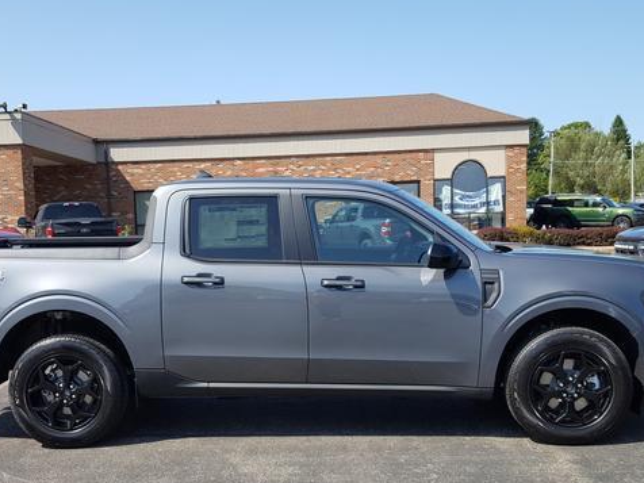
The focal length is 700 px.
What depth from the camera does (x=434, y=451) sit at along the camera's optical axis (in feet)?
15.1

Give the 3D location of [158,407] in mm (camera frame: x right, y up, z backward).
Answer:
(-1368, -1396, -5743)

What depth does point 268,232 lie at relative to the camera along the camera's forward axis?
4.76 metres

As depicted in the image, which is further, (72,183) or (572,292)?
(72,183)

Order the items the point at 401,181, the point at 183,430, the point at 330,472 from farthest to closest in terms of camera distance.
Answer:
the point at 401,181 → the point at 183,430 → the point at 330,472

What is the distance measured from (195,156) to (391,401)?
23243 millimetres

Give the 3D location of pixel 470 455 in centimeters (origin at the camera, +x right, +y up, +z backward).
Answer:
(96, -139, -454)

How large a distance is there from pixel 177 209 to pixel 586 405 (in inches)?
121

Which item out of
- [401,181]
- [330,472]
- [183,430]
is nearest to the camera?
[330,472]

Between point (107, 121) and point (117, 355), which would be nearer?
point (117, 355)

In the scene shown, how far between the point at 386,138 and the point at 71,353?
23913 millimetres

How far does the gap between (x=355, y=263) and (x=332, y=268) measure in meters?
0.16

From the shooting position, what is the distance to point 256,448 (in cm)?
468

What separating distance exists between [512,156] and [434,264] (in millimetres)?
24083

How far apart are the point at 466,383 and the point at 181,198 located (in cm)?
232

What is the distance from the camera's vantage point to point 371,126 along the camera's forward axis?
27.8 metres

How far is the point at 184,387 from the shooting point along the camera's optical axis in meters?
4.71

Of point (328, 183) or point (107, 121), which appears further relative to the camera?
point (107, 121)

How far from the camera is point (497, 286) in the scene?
4.66 m

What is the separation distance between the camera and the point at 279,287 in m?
4.60

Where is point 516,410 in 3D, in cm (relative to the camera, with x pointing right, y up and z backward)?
(129, -113, -467)

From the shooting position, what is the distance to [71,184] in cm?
2828

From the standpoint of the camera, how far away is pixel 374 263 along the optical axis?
4.67 m
